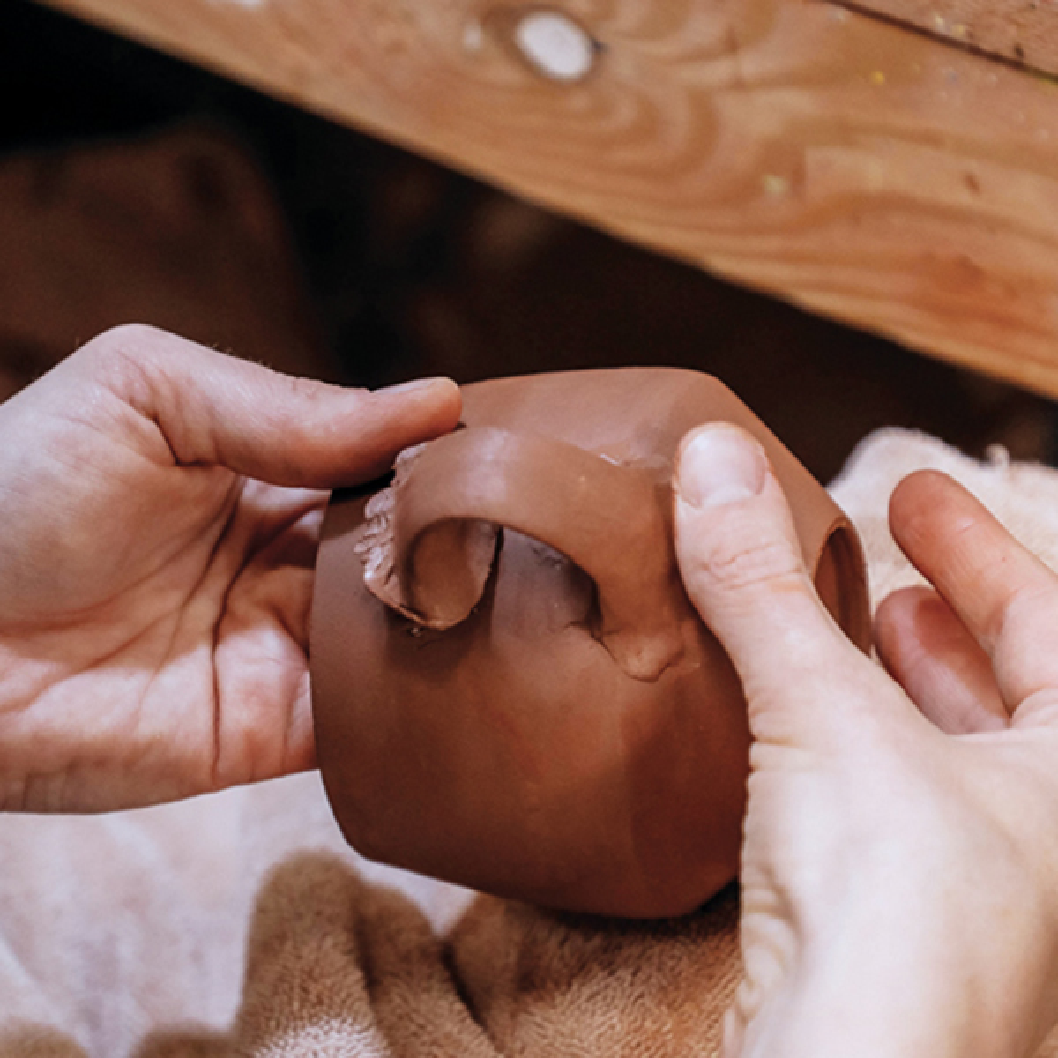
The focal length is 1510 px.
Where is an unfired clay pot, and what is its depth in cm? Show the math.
Position in the image: (545, 649)
Edge pixels: (503, 893), (593, 374)
Apparent size = √((593 − 503)² + (893 − 374)²) = 527 px
Physical size ≈ 10.5 cm
Depth = focal length × physical size ÷ apparent size = 1510 × 10.5 ÷ 527 = 30.1 cm
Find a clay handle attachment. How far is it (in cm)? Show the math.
Position in the image: (542, 512)
Edge pixels: (394, 498), (676, 575)
Apparent size = √((676 − 394)² + (575 − 498)²) = 292 px
Physical size ≈ 5.5 cm
Depth = focal length × physical size ÷ apparent size = 1510 × 5.5 ÷ 292 = 28.4 cm
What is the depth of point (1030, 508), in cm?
43.2
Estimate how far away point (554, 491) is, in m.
0.277
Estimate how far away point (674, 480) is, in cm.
29.5
